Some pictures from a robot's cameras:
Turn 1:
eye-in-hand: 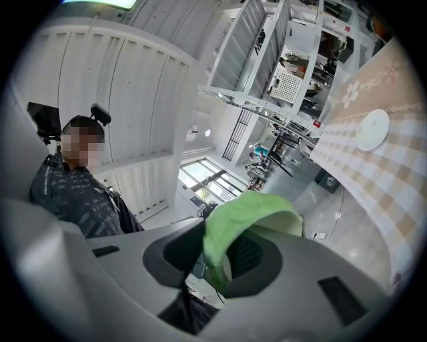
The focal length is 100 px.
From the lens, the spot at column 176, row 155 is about 7.3 ft away.
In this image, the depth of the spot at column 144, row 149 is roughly 5.6 ft.
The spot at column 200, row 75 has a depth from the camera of 4.8 ft.
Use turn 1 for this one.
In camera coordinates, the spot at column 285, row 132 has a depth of 10.2 ft.
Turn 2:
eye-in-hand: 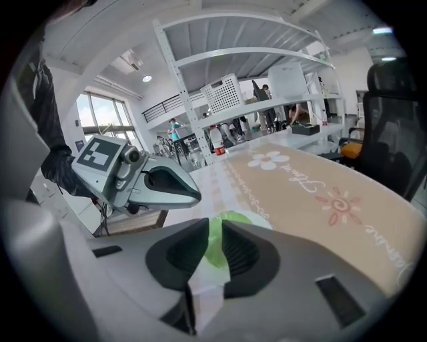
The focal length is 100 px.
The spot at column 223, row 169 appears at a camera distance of 1.6 ft.
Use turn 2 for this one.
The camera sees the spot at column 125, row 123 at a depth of 13.1 ft.
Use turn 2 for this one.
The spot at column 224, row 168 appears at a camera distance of 1.6 ft.
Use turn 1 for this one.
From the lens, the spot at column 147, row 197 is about 8.0 ft away.
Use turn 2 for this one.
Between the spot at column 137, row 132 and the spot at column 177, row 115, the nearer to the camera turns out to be the spot at column 137, row 132.
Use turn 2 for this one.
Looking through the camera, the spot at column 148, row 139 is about 16.9 ft away.
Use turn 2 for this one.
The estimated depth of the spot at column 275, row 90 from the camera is 1.9 ft.
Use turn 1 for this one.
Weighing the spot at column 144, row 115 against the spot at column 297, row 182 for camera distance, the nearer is the spot at column 144, row 115.
